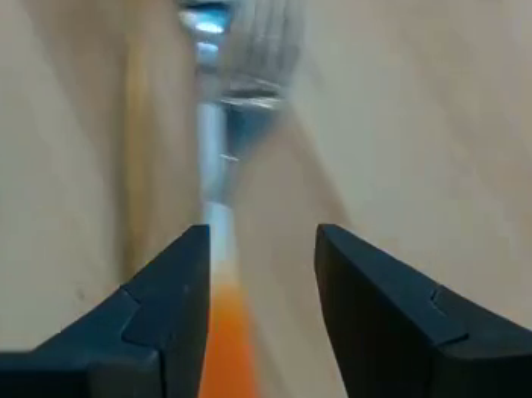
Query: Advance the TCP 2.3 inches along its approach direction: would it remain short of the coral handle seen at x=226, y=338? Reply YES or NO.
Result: NO
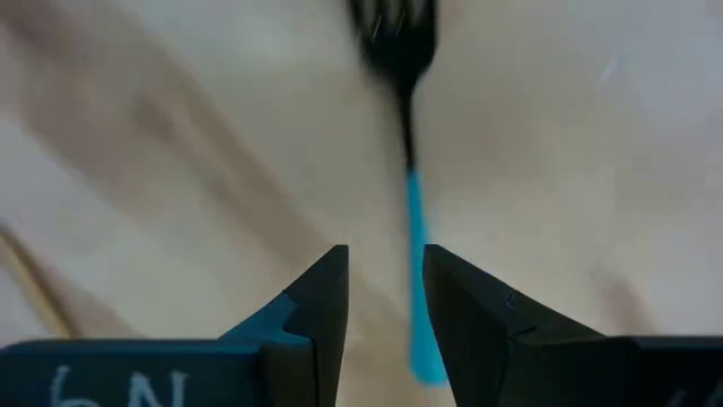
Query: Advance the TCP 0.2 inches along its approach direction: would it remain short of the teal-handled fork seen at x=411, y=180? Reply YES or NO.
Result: YES
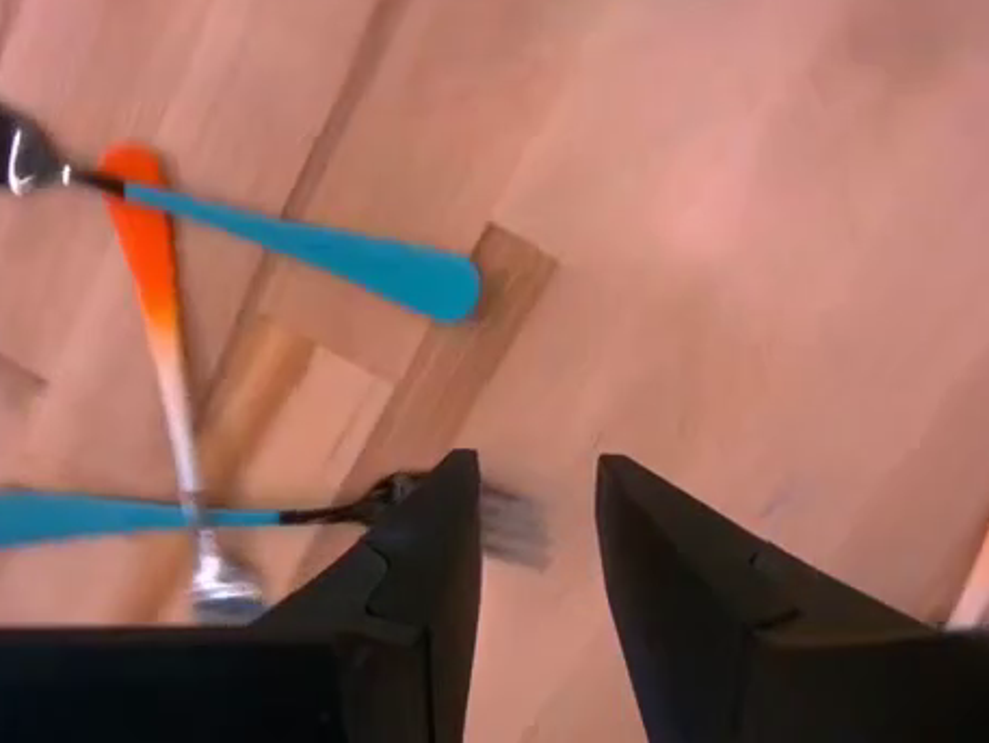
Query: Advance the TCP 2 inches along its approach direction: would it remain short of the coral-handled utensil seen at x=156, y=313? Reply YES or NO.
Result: YES
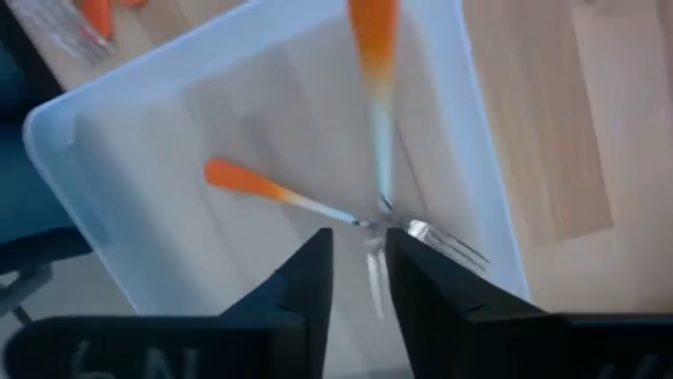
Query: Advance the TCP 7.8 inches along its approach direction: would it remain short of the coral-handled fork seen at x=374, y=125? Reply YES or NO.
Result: NO
